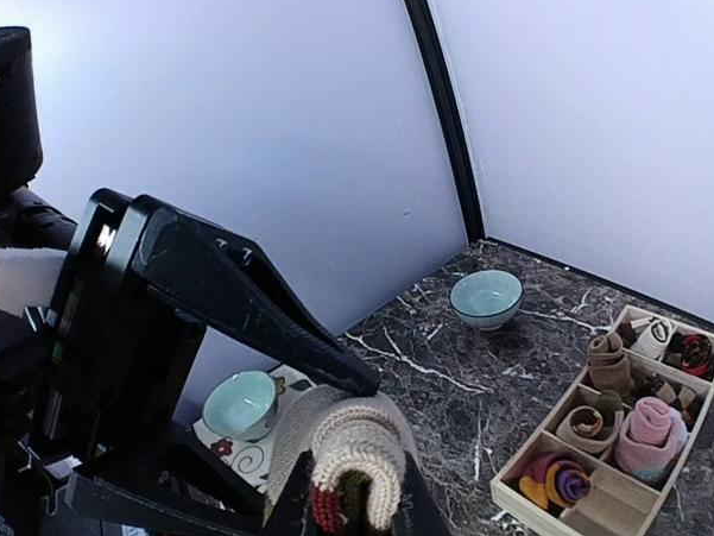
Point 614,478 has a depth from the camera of 12.1 inches.
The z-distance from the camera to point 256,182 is 24.2 inches.
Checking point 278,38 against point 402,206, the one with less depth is point 278,38.
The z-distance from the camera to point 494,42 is 22.4 inches.
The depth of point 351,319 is 30.6 inches.
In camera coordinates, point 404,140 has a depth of 28.8 inches.
